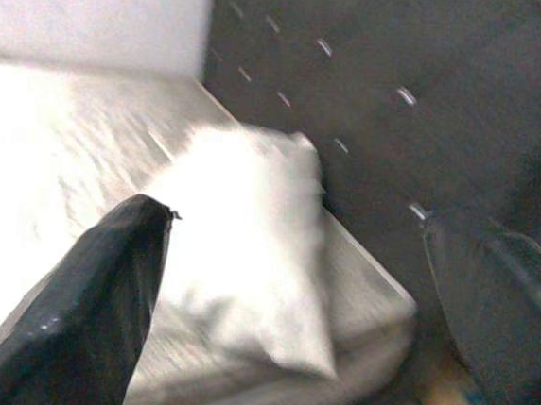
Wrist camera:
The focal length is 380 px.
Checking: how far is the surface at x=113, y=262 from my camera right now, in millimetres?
Approximately 68 millimetres.
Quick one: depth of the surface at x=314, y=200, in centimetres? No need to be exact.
That's 76 centimetres.
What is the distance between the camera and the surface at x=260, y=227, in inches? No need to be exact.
24 inches, roughly.
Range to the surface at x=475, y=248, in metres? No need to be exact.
About 0.08 metres from the camera.
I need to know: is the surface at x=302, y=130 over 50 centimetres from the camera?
yes
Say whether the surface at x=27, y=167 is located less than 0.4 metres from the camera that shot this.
no
